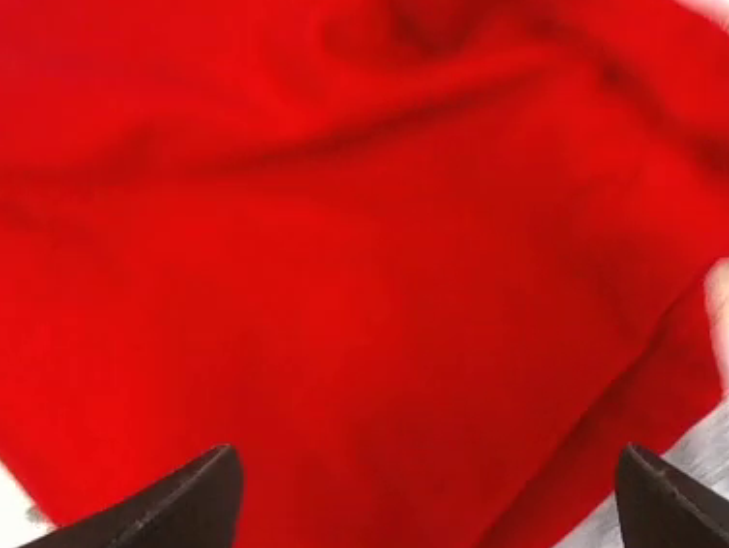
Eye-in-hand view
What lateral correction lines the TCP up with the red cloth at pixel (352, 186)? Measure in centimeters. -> Maybe 2 centimeters left.
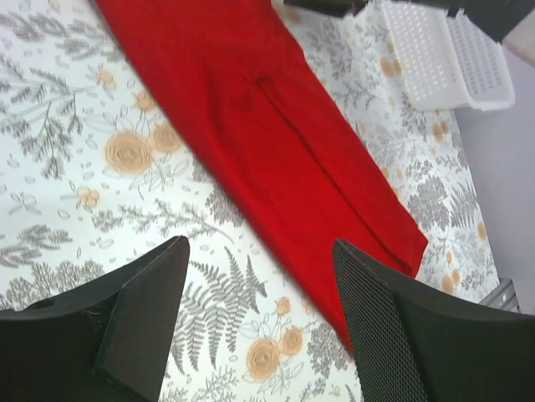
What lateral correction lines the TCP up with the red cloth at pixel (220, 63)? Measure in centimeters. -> Maybe 4 centimeters left.
